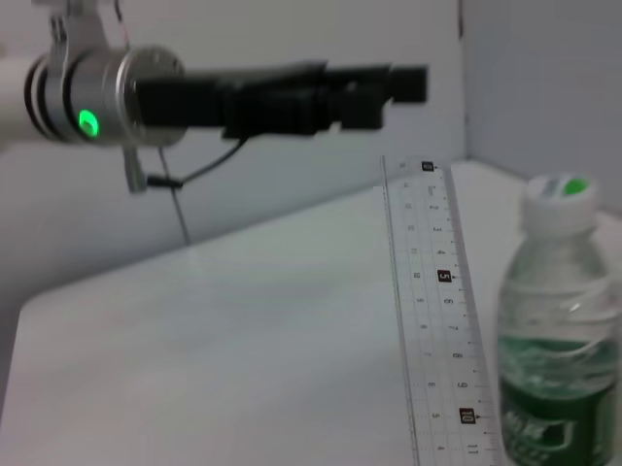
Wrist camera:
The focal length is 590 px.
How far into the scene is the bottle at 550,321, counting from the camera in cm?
Estimated at 27.4 cm.

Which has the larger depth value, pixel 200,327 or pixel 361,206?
I'd go with pixel 361,206.

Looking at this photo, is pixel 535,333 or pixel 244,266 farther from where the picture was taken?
Pixel 244,266 is the more distant one.

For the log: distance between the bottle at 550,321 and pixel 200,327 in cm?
Close to 34.8 cm.

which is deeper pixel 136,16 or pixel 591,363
It would be pixel 136,16.

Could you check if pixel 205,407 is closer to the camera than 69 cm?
Yep.

